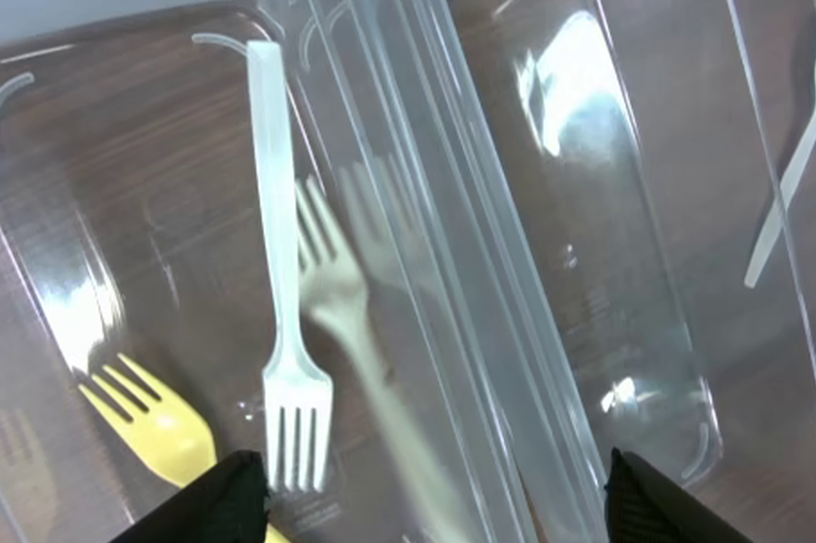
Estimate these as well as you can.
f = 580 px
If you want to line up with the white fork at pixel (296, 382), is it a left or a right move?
left

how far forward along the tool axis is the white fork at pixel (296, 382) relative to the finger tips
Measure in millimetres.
123

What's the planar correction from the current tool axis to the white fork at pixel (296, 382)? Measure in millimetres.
left by 58; down by 72

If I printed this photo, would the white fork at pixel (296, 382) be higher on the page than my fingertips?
yes

